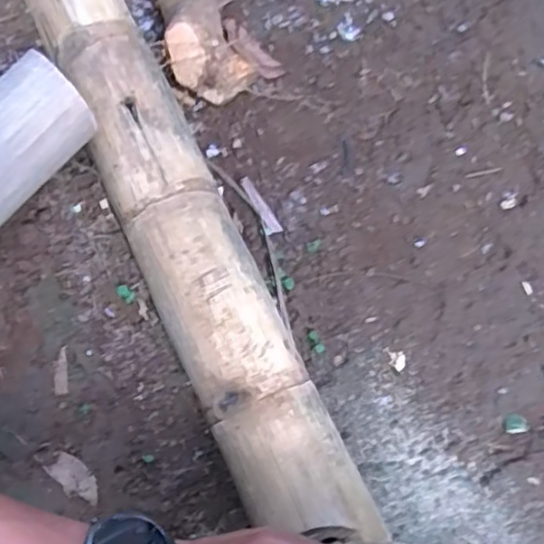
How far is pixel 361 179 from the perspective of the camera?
28.03 inches

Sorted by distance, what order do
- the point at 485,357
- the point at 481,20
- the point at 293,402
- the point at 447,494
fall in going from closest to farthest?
1. the point at 293,402
2. the point at 447,494
3. the point at 485,357
4. the point at 481,20

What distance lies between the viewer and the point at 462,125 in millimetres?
745

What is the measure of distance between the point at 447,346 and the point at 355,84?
0.283 meters

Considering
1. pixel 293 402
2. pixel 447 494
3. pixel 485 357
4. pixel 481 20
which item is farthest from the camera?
pixel 481 20

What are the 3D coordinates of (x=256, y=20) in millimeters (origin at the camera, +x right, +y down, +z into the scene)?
(-22, -252, 751)

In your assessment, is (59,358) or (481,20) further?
(481,20)

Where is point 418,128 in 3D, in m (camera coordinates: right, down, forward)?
(0.140, -0.135, 0.735)

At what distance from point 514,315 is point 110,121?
1.362 ft

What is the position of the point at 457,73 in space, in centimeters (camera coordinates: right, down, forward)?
(18.1, -19.2, 76.2)

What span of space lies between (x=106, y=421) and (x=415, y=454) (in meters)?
0.296

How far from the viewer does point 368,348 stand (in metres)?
0.654

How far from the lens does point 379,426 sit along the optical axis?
630 millimetres

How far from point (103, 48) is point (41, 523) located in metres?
0.373

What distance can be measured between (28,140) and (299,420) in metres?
0.268

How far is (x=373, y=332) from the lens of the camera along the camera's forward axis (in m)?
0.661

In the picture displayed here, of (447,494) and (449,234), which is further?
(449,234)

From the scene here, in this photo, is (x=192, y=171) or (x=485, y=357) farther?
(x=485, y=357)

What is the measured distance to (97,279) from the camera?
0.520 m

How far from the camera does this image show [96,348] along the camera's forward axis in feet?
1.655

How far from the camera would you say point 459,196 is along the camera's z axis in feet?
2.362

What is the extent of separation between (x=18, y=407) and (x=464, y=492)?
398 mm

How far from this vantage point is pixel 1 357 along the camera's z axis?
48.2 centimetres
